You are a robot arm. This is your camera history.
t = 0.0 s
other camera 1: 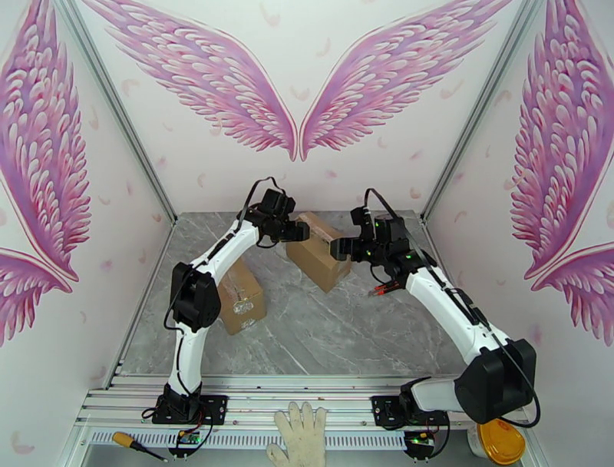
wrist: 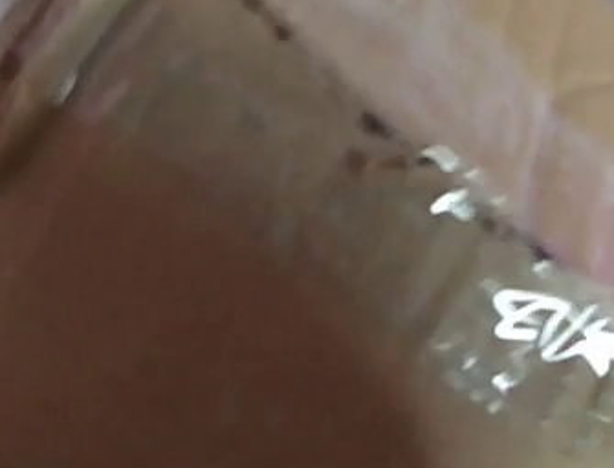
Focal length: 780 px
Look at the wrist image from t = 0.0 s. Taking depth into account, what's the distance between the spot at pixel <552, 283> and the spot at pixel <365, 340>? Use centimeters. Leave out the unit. 3.0
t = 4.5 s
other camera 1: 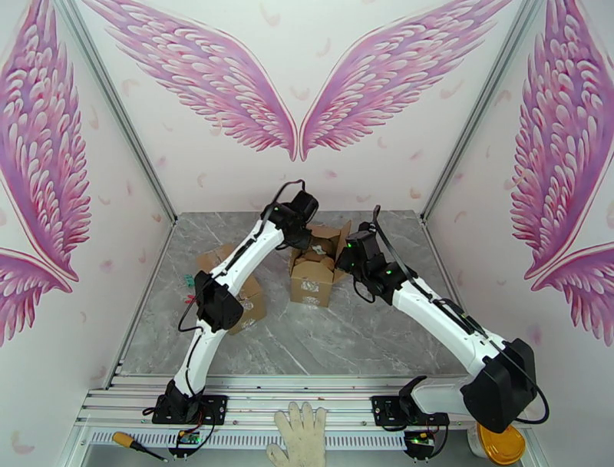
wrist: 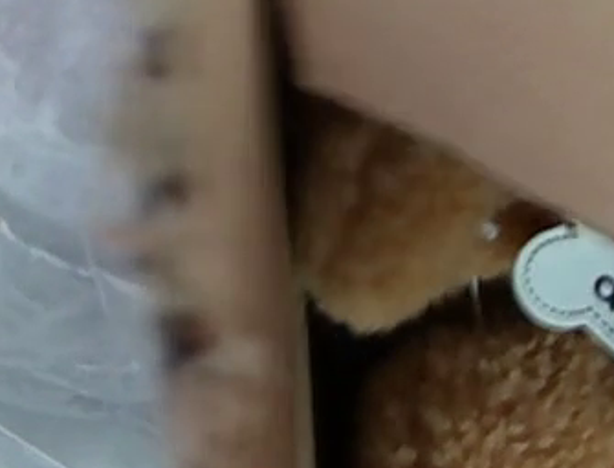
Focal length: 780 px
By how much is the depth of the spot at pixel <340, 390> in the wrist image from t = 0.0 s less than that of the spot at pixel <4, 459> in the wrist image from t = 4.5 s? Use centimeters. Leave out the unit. 17.5
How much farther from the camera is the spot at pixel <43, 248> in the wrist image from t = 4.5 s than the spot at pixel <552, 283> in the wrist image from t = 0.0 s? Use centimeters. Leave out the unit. 16.9
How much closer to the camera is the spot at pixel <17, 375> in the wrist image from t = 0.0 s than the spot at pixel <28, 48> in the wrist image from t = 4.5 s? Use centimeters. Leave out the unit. 19.6
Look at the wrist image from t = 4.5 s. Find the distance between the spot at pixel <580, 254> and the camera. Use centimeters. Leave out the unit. 14.5
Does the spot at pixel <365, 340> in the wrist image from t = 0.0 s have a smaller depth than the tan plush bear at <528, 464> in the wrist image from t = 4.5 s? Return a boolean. true
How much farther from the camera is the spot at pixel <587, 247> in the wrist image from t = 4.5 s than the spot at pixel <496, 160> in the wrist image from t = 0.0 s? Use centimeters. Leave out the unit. 3.9
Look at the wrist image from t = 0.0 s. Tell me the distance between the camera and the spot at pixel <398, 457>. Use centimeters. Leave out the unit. 10.8
